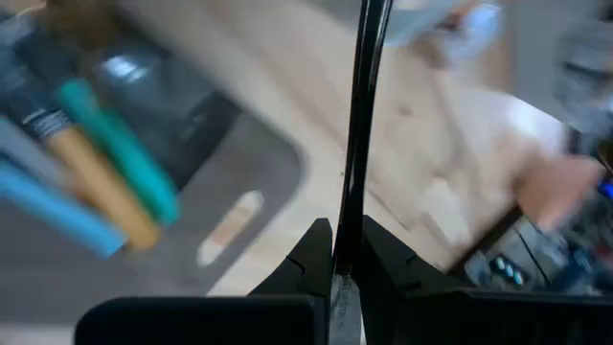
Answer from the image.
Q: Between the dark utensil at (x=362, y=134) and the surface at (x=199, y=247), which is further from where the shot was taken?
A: For the surface at (x=199, y=247) versus the dark utensil at (x=362, y=134), the deeper object is the surface at (x=199, y=247).
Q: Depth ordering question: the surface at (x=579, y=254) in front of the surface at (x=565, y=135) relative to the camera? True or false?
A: false
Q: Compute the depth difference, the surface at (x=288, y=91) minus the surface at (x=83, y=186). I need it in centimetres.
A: Relative to the surface at (x=83, y=186), the surface at (x=288, y=91) is further back by 5.7 cm.
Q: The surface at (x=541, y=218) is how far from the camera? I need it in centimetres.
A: The camera depth at the surface at (x=541, y=218) is 55.7 cm.
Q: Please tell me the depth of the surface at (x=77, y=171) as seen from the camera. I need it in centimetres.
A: In camera coordinates, the surface at (x=77, y=171) has a depth of 17.2 cm.
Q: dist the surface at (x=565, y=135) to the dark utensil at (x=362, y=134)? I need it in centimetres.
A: distance from the surface at (x=565, y=135) to the dark utensil at (x=362, y=134) is roughly 68.9 cm
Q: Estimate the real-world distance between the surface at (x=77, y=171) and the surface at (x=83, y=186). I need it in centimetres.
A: The real-world distance between the surface at (x=77, y=171) and the surface at (x=83, y=186) is approximately 1.0 cm.
